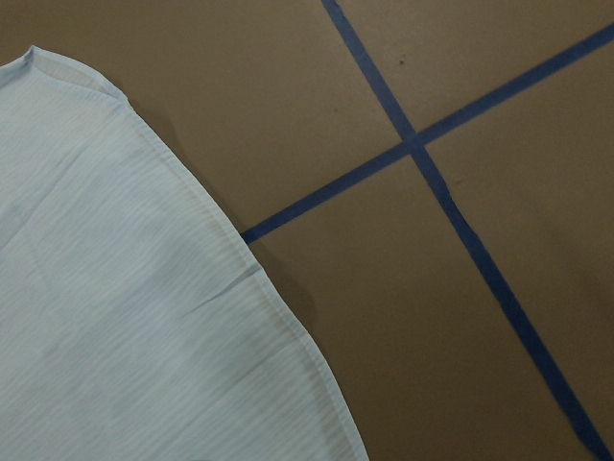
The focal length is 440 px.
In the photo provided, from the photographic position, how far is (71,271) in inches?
14.06

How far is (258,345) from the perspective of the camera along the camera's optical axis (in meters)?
0.290

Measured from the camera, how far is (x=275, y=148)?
32.2 centimetres

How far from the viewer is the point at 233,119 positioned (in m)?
0.339

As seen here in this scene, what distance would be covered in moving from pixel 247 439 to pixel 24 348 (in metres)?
0.206

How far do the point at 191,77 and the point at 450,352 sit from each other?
0.283 meters

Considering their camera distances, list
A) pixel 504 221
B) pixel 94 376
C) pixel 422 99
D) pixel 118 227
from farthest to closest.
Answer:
pixel 118 227, pixel 94 376, pixel 422 99, pixel 504 221

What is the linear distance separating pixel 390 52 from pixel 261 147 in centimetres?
11.2

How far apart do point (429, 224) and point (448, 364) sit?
0.083 meters

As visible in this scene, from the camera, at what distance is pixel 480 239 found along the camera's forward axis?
0.263 m

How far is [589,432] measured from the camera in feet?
0.742

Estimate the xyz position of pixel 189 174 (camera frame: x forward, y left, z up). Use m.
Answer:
(0.342, 0.092, 0.042)

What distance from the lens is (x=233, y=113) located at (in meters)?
0.340

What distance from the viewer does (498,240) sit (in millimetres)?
260

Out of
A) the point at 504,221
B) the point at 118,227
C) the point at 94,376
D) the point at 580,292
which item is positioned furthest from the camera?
the point at 118,227

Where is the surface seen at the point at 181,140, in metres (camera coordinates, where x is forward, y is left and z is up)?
(0.351, 0.100, 0.070)

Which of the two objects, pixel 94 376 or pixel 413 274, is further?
pixel 94 376

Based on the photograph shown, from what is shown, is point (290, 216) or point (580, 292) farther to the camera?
point (290, 216)

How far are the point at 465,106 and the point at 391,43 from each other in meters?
0.071

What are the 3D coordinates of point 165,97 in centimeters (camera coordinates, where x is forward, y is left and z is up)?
(36.6, 11.8, 10.9)

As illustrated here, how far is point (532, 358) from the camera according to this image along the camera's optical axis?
0.242 m

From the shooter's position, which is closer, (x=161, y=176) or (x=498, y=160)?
(x=498, y=160)

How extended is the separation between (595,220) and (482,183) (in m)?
0.063
